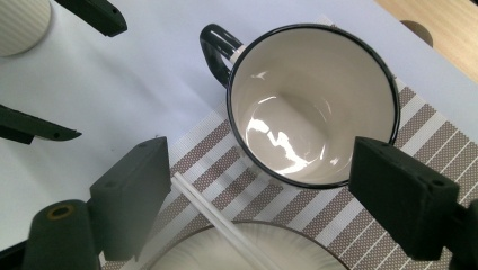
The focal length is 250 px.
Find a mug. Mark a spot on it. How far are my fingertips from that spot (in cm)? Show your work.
Where the fingertips would meet: at (257, 149), depth ≈ 11.2 cm
Mug: at (308, 81), depth ≈ 18.7 cm
Ahead = object depth - fingertip depth = 18.7 - 11.2 = 7.5 cm
Right of the fingertips ≈ 4.5 cm
Down from the fingertips ≈ -4.7 cm
Distance = √(ahead² + right² + down²) = √(7.5² + 4.5² + (-4.7)²) = 9.9 cm
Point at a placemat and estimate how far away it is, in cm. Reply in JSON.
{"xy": [326, 214], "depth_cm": 20.5}
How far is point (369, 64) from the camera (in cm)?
13.3
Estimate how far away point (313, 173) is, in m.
0.21
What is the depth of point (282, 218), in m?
0.20
